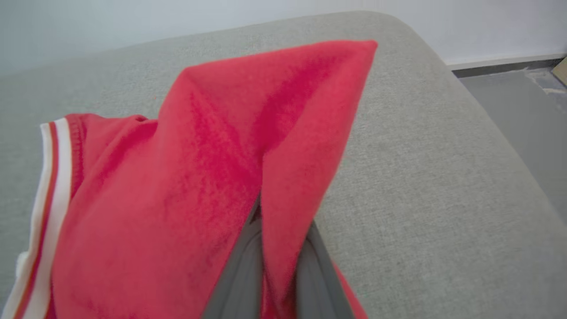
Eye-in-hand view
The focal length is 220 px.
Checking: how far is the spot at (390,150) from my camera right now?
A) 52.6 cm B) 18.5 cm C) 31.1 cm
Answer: B)
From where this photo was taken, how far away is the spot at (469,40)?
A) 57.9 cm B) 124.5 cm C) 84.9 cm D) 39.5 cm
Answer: A)
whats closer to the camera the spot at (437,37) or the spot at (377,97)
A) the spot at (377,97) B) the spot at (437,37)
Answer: A)
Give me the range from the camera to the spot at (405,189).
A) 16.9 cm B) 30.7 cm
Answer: A)
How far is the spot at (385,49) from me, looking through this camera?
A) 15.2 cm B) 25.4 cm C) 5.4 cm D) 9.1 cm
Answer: B)
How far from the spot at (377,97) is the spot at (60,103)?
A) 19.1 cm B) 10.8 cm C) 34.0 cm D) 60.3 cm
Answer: C)
